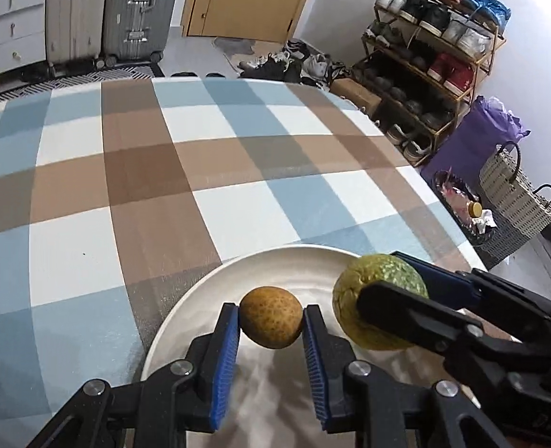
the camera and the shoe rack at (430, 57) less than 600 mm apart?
No
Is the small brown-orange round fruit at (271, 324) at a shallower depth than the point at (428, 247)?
Yes
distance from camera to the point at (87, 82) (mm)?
1047 mm
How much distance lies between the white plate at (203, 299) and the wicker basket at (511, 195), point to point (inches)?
39.9 in
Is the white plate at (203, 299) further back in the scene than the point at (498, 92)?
No
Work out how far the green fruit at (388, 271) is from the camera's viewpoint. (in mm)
127 mm
